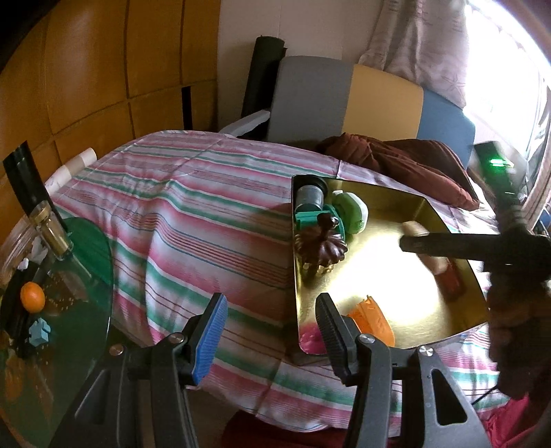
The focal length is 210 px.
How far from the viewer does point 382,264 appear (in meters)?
0.279

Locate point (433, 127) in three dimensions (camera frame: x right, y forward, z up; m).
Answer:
(0.804, 0.708, 0.561)

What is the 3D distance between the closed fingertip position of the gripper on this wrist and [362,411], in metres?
0.095

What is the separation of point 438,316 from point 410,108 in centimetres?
99.6

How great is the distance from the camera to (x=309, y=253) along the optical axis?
23.5cm

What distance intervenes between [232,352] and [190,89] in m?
1.322

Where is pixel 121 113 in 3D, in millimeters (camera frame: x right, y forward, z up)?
(-635, 612, 539)

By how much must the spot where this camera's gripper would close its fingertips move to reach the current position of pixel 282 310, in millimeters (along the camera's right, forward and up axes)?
(13, 93, -42)

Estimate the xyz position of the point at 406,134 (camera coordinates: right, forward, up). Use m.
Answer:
(0.663, 0.784, 0.516)

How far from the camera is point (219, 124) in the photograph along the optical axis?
1.377 meters

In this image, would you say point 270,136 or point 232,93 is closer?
point 270,136

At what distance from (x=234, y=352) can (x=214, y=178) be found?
33.7 cm

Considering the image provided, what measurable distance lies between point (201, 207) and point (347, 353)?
0.328 meters

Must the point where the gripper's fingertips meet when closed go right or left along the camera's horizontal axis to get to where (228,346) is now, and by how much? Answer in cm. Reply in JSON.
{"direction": "left", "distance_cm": 4.2}

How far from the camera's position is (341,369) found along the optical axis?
0.065 metres

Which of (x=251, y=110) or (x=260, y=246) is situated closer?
(x=260, y=246)

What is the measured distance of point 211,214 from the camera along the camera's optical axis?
33.3 cm

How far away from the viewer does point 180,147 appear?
1.768ft

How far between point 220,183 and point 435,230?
0.422 metres

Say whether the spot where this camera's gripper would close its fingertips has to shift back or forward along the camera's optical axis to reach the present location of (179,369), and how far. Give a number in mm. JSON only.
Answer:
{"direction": "back", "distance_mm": 71}

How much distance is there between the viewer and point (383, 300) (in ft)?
0.781

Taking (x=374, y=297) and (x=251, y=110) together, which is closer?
(x=374, y=297)

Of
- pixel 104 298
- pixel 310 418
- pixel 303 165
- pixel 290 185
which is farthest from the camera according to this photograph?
pixel 303 165

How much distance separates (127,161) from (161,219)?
1.220ft

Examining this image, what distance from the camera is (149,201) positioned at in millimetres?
348

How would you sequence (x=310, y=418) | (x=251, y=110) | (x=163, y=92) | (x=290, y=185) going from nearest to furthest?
(x=310, y=418) < (x=290, y=185) < (x=163, y=92) < (x=251, y=110)

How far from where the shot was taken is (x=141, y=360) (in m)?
0.062
